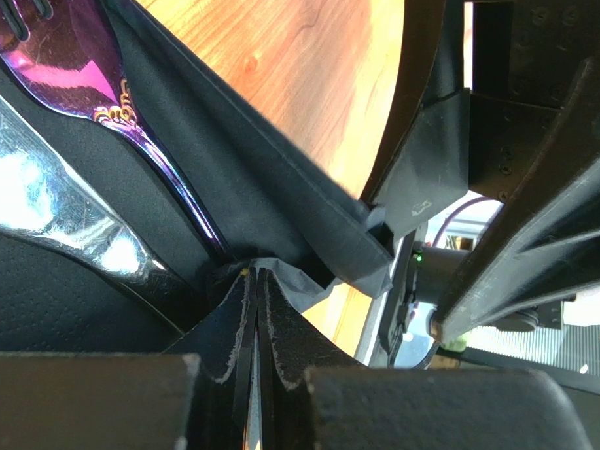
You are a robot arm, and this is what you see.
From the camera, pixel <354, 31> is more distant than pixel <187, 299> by 5 in.
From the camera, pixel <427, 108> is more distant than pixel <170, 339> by 2 in.
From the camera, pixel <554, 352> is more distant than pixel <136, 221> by 163 in.
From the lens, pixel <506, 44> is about 7 in away.
